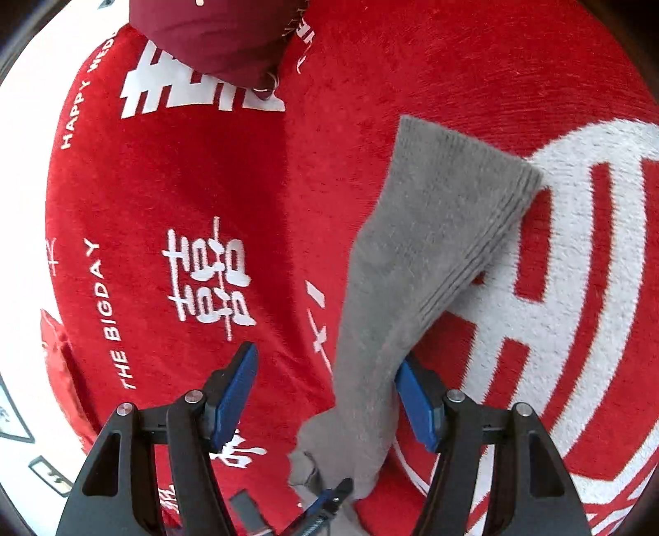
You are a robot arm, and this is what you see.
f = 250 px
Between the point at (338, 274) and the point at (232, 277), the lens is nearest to the point at (338, 274).
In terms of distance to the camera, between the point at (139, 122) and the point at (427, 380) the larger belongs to the point at (139, 122).
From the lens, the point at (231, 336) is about 36.3 centimeters away.
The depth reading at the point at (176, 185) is 30.0 centimeters.
